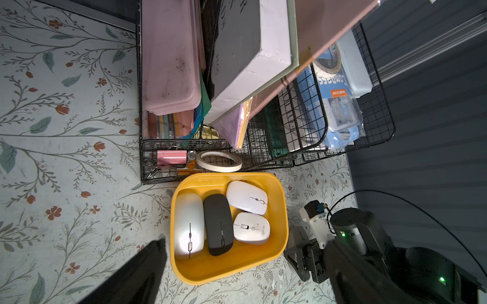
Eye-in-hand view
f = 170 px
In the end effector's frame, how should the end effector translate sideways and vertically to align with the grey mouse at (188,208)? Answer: Left: 9.9cm and down: 14.0cm.
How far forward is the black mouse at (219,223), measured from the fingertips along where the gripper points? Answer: 17.8cm.
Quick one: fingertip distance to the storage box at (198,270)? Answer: 25.3cm.
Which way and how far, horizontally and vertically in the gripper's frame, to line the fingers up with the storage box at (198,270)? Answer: Left: 7.5cm and down: 21.4cm.
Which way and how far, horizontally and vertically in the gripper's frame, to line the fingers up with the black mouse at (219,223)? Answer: Left: 4.6cm and down: 18.2cm.
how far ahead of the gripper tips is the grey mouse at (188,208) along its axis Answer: 17.3cm.
